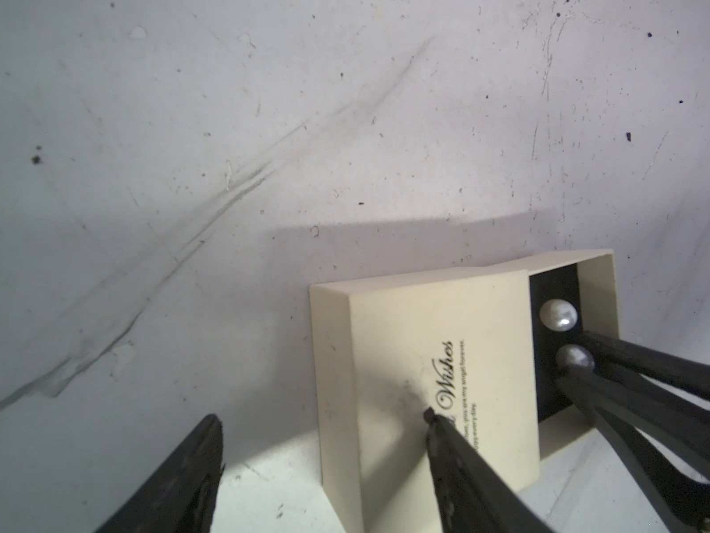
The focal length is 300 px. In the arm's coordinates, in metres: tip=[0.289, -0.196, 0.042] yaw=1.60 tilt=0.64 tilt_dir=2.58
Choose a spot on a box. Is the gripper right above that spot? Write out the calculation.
Box: at (420, 339)
Spot straight below the gripper: (305, 401)
Offset right in the picture: about 0.029 m
Offset up in the picture: about 0.026 m
Picture right, in the arm's axes = (cos(yaw), sin(yaw)) = (cos(1.60), sin(1.60)) = (-0.029, 1.000)
Picture up, in the arm's axes = (-sin(yaw), cos(yaw)) = (-1.000, -0.029)
Move = offset right * picture right + offset up * picture up = 0.029 * (-0.029, 1.000) + 0.026 * (-1.000, -0.029) = (-0.027, 0.028) m
Goal = tip + move = (0.289, -0.196) + (-0.027, 0.028) = (0.262, -0.168) m
Distance to move = sqrt((-0.027)^2 + 0.028^2) = 0.039 m
Lined up (within 0.02 m)? 0.039 >= 0.02, so no
